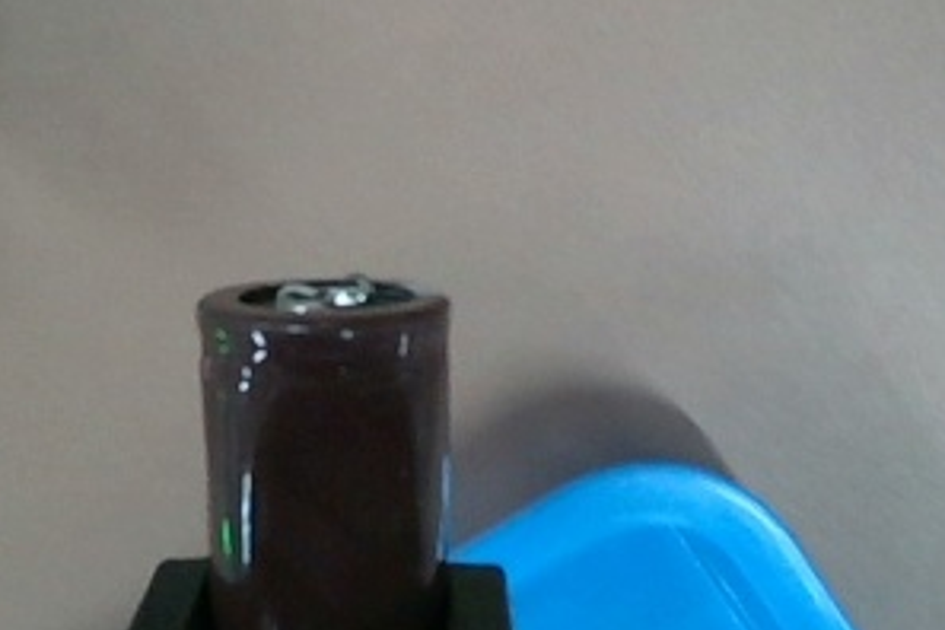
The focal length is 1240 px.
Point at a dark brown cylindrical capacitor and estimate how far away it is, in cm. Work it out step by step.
Position in the image: (326, 405)
Endpoints: (214, 560), (440, 560)
Span in pixels = 440 − 214 = 226 px
Actual span ≈ 2.7 cm
Distance from the camera = focal length × actual span ÷ span in pixels = 1240 × 2.7 ÷ 226 = 14.8 cm
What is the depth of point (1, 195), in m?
0.297
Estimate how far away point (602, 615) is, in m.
0.312
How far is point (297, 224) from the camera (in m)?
0.296
